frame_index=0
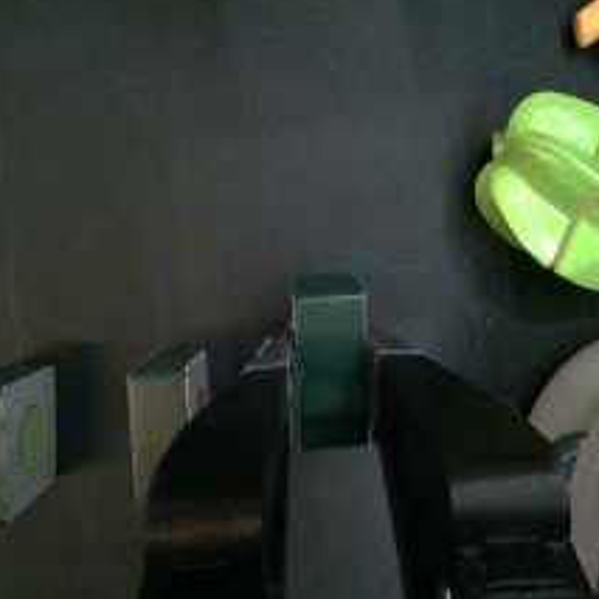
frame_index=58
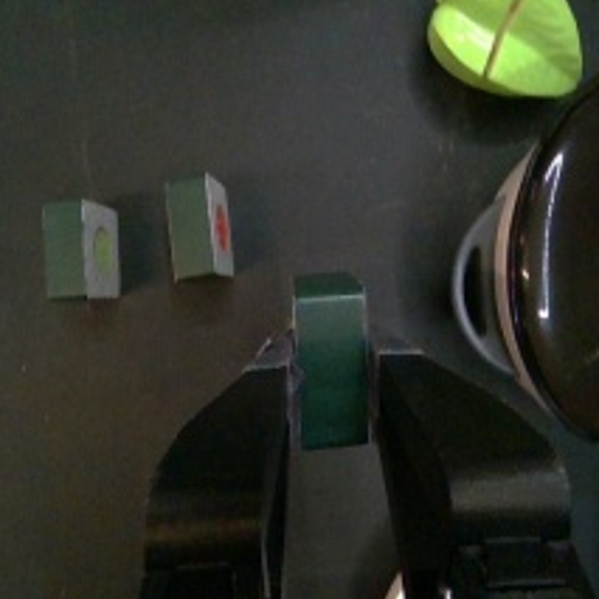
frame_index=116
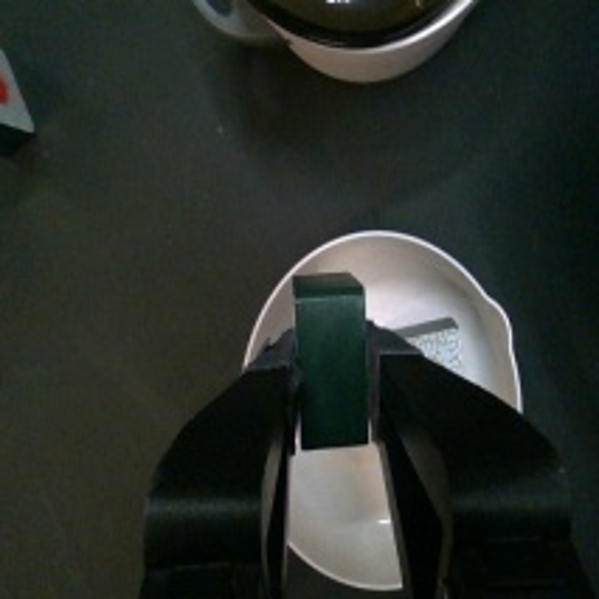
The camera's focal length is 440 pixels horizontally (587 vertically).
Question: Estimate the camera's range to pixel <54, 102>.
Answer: 23.2 cm

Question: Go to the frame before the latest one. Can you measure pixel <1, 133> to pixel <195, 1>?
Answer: 13.5 cm

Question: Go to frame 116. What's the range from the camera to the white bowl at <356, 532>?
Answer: 21.2 cm

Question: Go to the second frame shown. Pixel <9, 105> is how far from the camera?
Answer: 27.4 cm

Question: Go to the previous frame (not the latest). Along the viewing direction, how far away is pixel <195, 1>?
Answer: 26.7 cm

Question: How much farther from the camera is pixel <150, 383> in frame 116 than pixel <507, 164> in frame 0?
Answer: 5.2 cm

